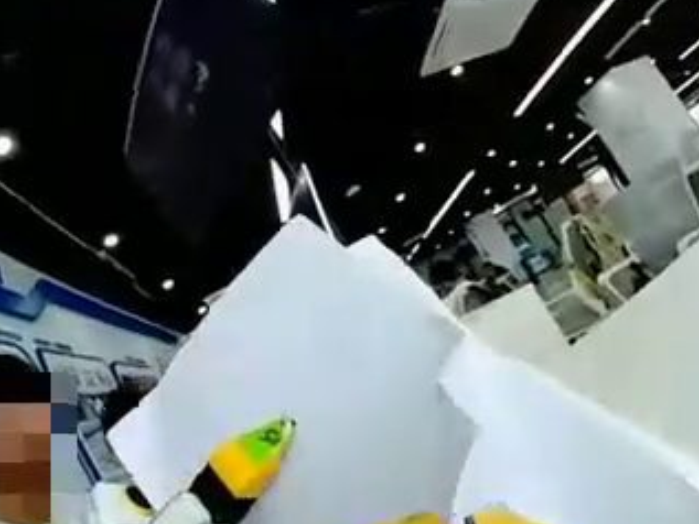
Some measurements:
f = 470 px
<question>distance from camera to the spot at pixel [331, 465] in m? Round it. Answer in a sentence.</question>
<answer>The depth is 0.2 m.</answer>
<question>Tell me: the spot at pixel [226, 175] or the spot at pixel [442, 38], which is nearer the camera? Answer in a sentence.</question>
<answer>That's the spot at pixel [226, 175].</answer>
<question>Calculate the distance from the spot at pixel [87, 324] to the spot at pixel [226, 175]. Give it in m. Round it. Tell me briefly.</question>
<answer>roughly 3.1 m</answer>
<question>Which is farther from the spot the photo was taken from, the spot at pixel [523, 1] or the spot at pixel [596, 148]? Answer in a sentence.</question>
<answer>That's the spot at pixel [596, 148].</answer>
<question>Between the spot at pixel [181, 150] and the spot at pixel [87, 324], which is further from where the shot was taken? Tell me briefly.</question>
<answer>The spot at pixel [87, 324], I'd say.</answer>
